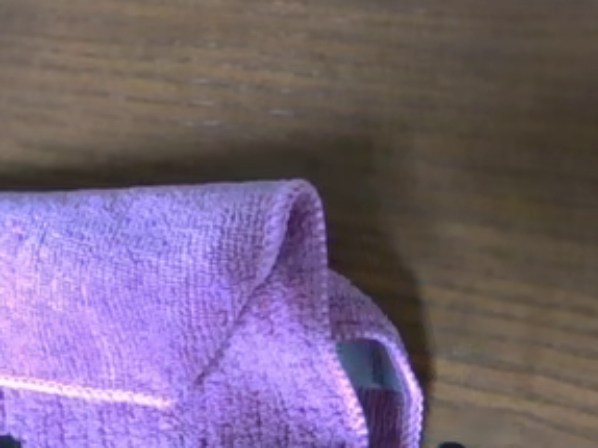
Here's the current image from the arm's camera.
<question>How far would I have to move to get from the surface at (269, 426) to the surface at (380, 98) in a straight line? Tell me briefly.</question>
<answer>The distance of the surface at (269, 426) from the surface at (380, 98) is about 9.8cm.</answer>
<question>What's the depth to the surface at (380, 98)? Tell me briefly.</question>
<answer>The camera sees the surface at (380, 98) at a depth of 20.2cm.</answer>
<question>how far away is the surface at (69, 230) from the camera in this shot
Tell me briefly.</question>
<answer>The surface at (69, 230) lies at roughly 17.6cm from the camera.</answer>
